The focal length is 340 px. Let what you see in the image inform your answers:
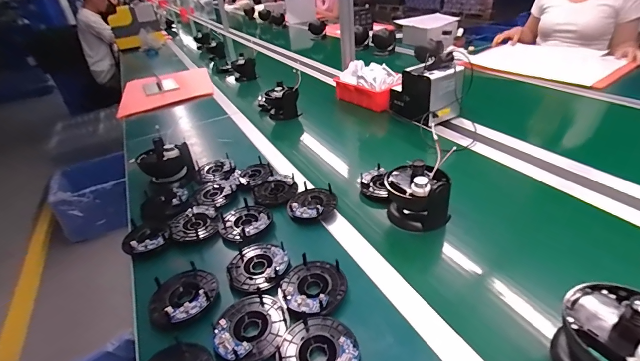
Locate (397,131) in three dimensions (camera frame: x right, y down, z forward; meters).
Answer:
(0.270, -0.168, 1.177)

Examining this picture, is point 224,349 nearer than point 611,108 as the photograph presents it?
Yes

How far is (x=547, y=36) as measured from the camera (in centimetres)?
159.8

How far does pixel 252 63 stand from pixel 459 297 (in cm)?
131.4

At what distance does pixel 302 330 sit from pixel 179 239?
31.4 cm

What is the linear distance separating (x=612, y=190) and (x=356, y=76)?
0.765 meters

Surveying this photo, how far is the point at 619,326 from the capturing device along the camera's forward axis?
0.357m

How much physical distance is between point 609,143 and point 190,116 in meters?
2.228

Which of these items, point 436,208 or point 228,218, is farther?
point 228,218

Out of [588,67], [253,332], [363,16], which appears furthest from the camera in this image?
[363,16]

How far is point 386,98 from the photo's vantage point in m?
1.129

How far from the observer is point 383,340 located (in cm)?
45.5

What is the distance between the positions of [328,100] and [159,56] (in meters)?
1.604

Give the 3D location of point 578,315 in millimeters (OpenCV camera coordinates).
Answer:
(294, 153, 386)

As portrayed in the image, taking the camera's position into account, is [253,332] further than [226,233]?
No

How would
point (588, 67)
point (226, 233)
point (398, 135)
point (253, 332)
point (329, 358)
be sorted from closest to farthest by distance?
point (329, 358) → point (253, 332) → point (226, 233) → point (398, 135) → point (588, 67)

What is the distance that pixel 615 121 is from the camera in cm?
186.5

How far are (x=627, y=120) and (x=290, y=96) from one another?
1.863 metres

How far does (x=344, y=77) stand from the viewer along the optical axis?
120.6cm

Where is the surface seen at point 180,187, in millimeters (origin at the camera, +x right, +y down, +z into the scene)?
(-333, 17, 811)

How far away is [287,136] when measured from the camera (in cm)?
119.4

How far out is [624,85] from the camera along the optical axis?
1835mm

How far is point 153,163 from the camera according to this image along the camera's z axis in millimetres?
832
